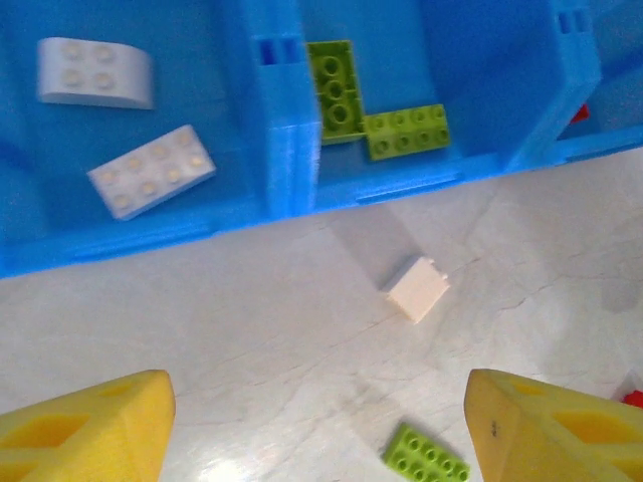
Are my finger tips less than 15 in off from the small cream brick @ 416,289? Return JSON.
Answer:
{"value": true}
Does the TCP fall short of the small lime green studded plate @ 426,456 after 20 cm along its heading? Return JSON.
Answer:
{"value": false}
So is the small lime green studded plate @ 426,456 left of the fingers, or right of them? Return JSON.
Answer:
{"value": "right"}
